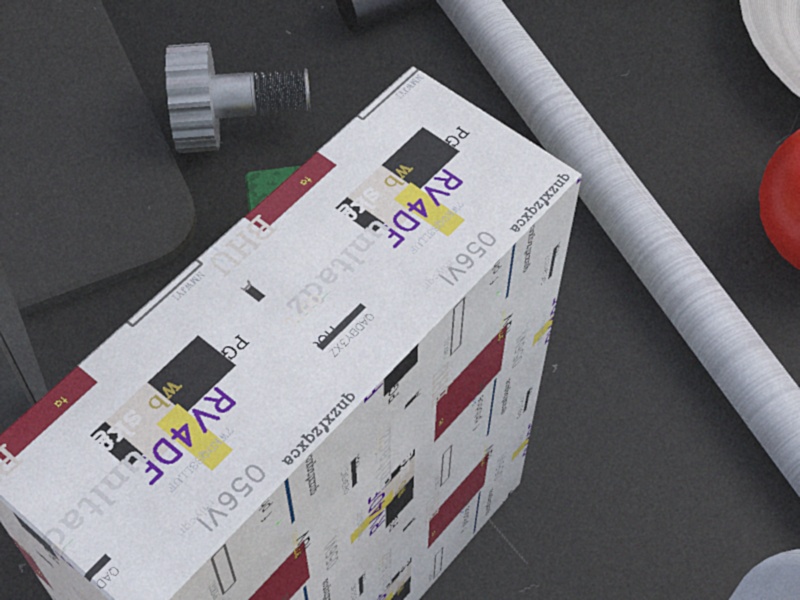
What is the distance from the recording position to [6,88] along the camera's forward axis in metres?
0.609

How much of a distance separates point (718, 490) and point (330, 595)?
0.194 meters

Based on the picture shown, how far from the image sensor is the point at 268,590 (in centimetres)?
33.6

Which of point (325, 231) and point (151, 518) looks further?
point (325, 231)

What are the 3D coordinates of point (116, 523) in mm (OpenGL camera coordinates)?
(-63, -50, -292)

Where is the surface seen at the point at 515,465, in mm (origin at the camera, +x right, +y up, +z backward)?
(43, -62, -490)

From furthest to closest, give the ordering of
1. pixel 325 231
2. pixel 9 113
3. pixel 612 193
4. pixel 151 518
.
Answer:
pixel 9 113, pixel 612 193, pixel 325 231, pixel 151 518

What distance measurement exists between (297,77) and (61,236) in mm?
126

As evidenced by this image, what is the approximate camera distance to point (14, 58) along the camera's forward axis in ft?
2.030

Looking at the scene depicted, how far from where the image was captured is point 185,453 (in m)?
0.301

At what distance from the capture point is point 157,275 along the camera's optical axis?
56.7 centimetres

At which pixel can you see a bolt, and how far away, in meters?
(220, 96), 0.579 meters

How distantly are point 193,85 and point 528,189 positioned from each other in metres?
0.263

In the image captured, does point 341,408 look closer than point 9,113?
Yes

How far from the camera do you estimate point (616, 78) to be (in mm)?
627

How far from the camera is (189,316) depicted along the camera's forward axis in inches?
12.61

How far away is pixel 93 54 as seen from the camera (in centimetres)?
62.0

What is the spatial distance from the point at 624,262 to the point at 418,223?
254mm
